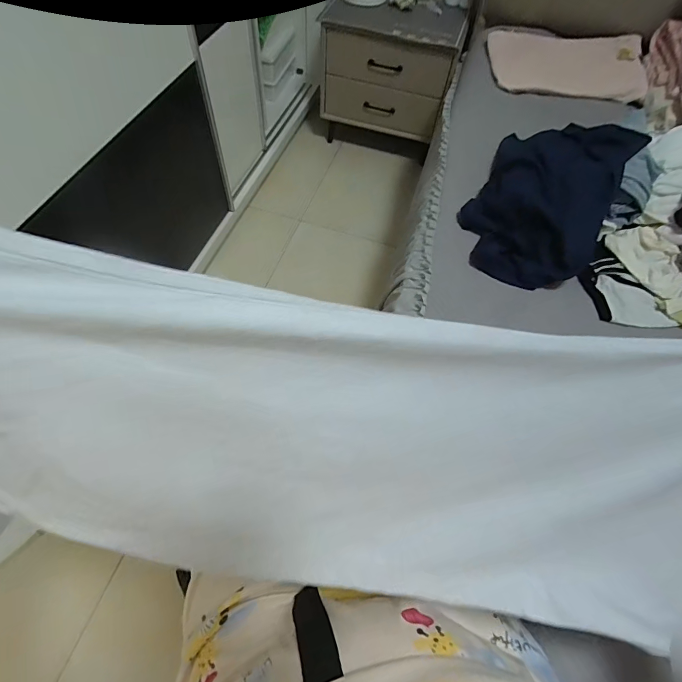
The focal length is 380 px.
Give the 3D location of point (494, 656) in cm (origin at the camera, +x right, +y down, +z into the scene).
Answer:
(13.3, 27.3, 33.3)

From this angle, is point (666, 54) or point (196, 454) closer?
point (196, 454)

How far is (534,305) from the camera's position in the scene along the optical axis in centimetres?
74.7

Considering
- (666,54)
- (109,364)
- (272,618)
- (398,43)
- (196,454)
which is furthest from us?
(398,43)

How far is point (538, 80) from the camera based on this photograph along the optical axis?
1.053m

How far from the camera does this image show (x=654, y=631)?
307mm

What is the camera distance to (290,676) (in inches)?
12.50

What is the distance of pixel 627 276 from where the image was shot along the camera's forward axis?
74.1 centimetres

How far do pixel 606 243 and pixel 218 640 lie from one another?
0.895 meters

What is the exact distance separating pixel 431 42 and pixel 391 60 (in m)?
0.155

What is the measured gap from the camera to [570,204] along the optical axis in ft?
2.239

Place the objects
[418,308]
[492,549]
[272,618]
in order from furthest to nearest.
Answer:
[418,308], [272,618], [492,549]

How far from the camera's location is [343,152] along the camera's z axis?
162.9 cm

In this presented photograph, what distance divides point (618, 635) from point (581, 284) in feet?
1.989

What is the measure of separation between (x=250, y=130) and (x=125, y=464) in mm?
1320

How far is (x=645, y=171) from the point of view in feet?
2.320

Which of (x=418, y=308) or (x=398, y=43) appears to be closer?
(x=418, y=308)

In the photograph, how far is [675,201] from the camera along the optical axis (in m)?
0.719

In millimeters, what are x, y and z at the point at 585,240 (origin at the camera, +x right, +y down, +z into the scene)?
(450, -185, 709)

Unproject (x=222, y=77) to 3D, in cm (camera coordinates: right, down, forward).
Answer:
(-35.8, -79.4, 116.1)

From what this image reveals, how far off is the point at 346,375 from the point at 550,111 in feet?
3.601
